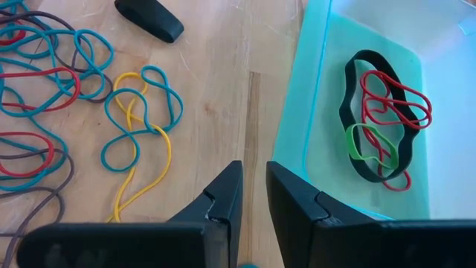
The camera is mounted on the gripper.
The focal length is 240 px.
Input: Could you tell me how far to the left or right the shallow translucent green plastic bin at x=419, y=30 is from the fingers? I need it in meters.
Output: Maybe 0.209 meters to the right.
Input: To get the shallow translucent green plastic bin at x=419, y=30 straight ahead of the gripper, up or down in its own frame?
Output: Shift up.
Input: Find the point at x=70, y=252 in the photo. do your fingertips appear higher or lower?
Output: The fingertips are higher in the photo.
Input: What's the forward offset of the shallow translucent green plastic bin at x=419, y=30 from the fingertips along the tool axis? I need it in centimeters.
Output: Something like 21.8 centimeters.
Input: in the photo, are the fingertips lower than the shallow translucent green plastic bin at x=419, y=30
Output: Yes.
